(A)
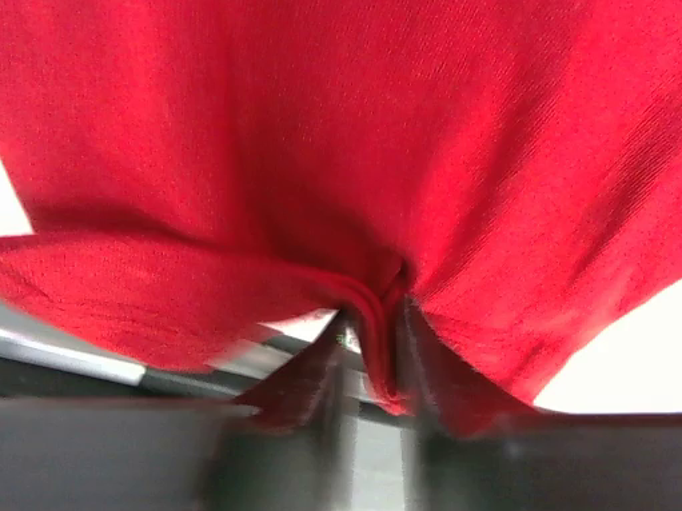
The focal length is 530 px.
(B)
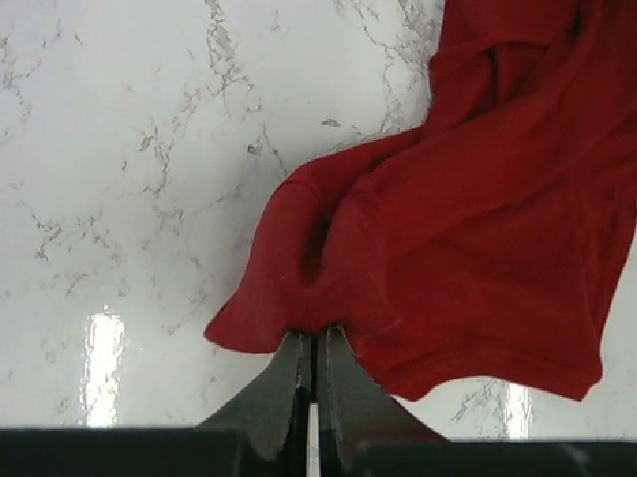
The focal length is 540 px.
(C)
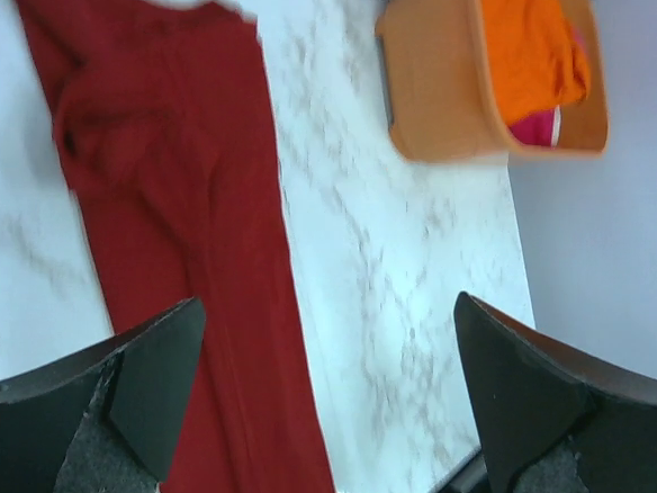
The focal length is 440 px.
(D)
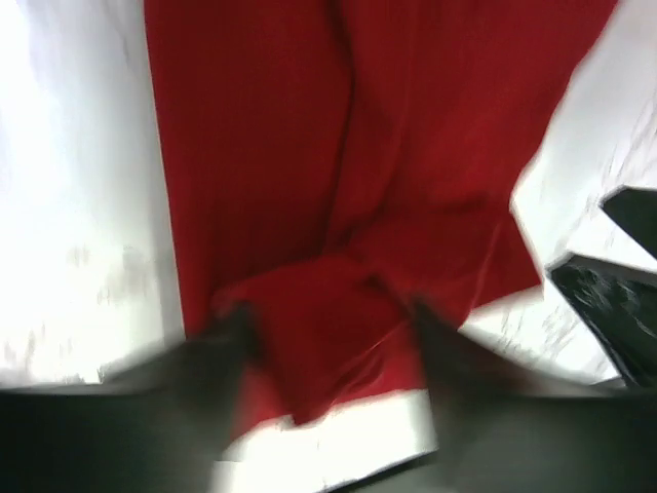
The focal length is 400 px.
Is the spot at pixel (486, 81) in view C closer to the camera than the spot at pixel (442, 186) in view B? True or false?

false

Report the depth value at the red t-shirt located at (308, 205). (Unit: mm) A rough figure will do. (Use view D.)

~175 mm

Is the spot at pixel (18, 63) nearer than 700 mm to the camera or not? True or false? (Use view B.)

true

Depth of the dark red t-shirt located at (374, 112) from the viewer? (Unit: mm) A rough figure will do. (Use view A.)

~104 mm

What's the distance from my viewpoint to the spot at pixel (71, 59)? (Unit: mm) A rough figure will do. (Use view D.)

~127 mm

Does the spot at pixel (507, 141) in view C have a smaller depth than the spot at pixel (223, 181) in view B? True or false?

false

